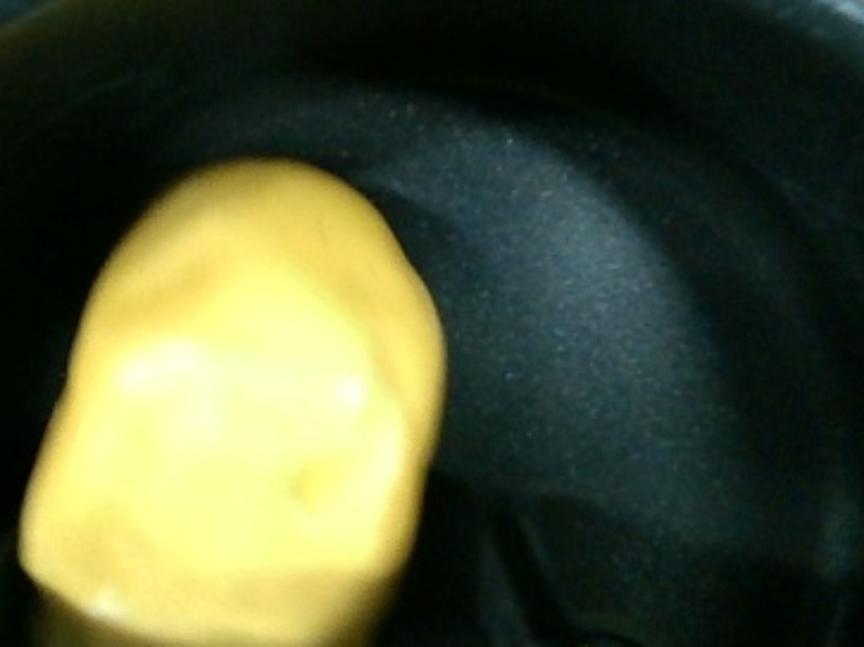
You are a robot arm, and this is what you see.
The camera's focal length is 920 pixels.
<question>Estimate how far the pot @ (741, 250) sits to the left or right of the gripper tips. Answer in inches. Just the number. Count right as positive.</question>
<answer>+3</answer>
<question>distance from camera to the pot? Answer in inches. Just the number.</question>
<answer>6</answer>
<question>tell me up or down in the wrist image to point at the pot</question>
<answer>up</answer>
